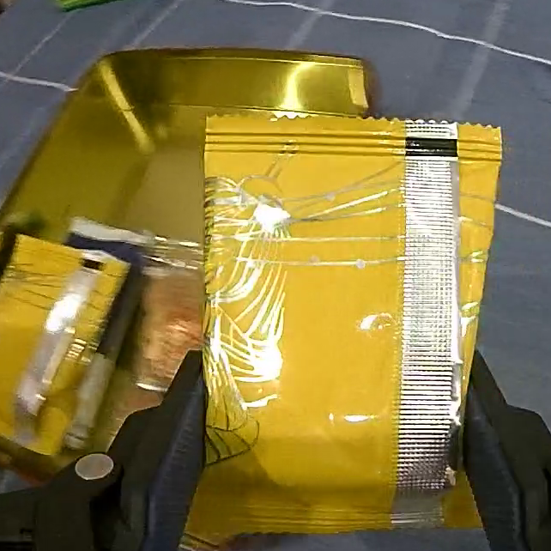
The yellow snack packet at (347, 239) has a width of 5.7 centimetres.
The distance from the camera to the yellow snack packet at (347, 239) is 11.5 centimetres.
